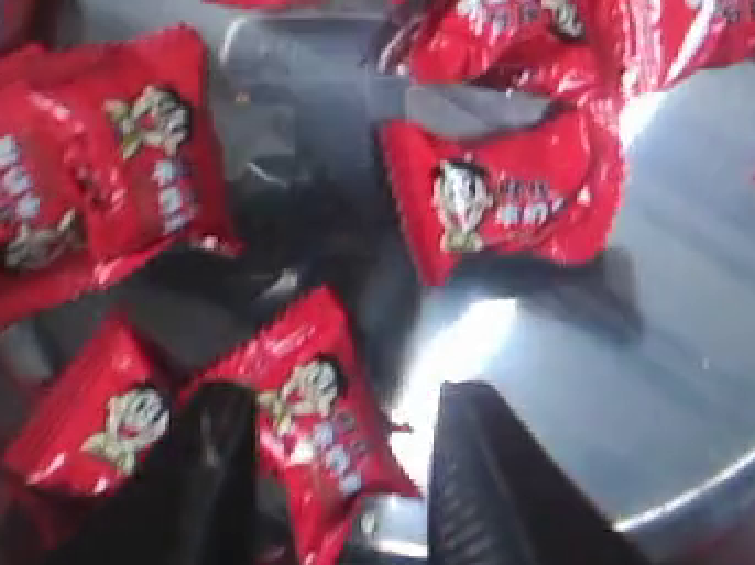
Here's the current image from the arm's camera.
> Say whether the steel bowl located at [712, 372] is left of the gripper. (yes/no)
No.
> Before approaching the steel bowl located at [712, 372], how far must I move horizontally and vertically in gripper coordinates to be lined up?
Right: 69 mm; down: 35 mm.
